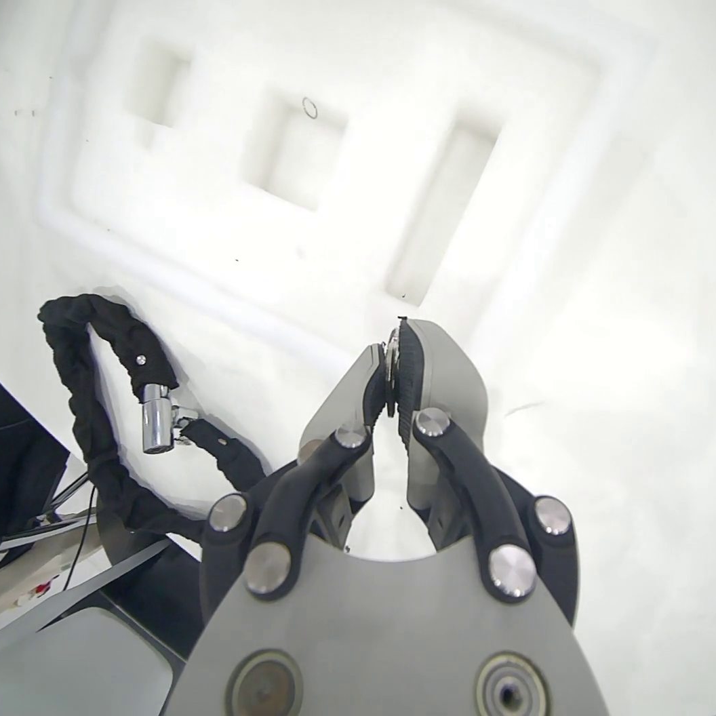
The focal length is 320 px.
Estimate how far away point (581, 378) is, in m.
0.198
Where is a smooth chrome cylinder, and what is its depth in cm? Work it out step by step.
Location: (157, 403)
Opposite edges: (157, 384), (158, 453)
Apparent size = sqrt((158 - 157)**2 + (453 - 384)**2) = 69 px
True size ~ 4.8 cm
Depth = focal length * true size / apparent size = 320 * 4.8 / 69 = 22.3 cm
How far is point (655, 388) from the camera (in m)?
0.191
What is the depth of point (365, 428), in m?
0.086
